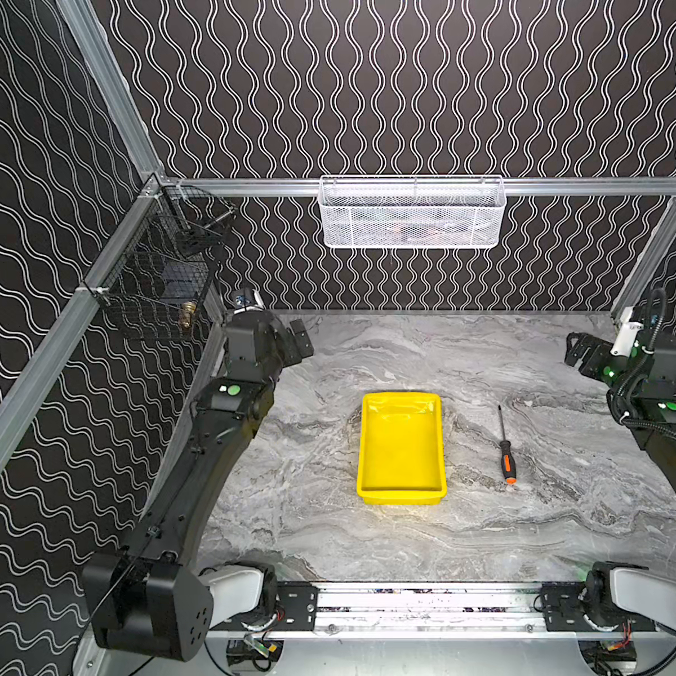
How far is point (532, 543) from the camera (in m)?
0.830
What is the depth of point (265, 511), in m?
0.874
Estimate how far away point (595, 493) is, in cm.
89.6
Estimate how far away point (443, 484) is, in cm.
83.6
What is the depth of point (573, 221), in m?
1.044
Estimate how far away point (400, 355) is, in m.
1.134
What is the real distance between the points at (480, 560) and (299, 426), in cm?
49.0
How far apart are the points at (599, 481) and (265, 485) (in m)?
0.727
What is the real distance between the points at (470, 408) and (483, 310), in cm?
36.6
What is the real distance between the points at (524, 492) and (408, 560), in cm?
28.5
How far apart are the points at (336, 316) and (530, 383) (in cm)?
57.1
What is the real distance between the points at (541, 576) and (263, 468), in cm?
61.0
